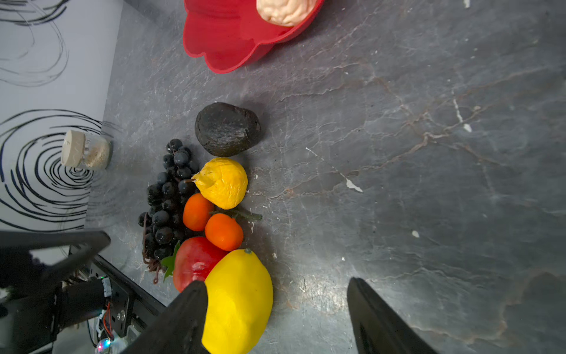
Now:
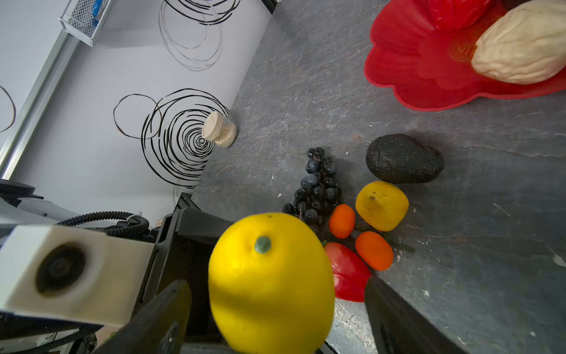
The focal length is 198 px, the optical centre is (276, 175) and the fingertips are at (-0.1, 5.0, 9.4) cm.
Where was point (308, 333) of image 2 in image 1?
out of view
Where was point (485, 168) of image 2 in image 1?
[297, 115]
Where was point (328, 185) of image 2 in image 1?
[182, 178]
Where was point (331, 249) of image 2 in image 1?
[182, 248]
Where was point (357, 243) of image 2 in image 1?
[206, 230]
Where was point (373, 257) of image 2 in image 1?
[221, 240]
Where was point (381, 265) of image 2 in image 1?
[229, 245]
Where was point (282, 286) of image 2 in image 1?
out of view
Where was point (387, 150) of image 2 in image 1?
[203, 124]
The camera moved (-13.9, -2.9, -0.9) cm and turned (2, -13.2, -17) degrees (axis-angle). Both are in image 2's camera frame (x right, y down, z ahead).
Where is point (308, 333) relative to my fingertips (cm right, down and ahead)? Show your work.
In image 1: out of view, so can't triangulate
Estimated depth ≈ 8.2 cm
Right of the camera ≈ 1.3 cm
Down from the camera ≈ 6.1 cm
Offset = (right, down, depth) - fingertips = (1.3, 6.1, 8.2) - (-0.1, 5.0, 9.4) = (1.4, 1.1, -1.2) cm
Between the fingers? yes
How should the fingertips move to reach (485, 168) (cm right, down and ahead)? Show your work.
In image 1: (297, 115)
Lens distortion: small
With the camera's turn undone = (297, 115) rotated by (-2, 13.2, 17) degrees = (361, 135)
Disparity in x = 361 - 485 = -124 px
Pixels from centre = 361 - 276 = 85 px
Depth = (focal length * move right - pixels from centre * move ahead) / disparity = (198 * (-13.9) - 85 * (-0.9)) / (-124) = (-2752.2 - (-76.5)) / (-124) = -2675.7 / (-124) = 21.6 cm
Right of the camera = (x - centre x) * depth / focal length = (485 - 276) * 21.6 / 198 = 22.8 cm
Down from the camera = (y - centre y) * depth / focal length = (168 - 175) * 21.6 / 198 = -0.8 cm
Offset = (right, down, depth) - fingertips = (22.8, -0.8, 21.6) - (-0.1, 5.0, 9.4) = (22.9, -5.8, 12.2) cm
Between the fingers? no
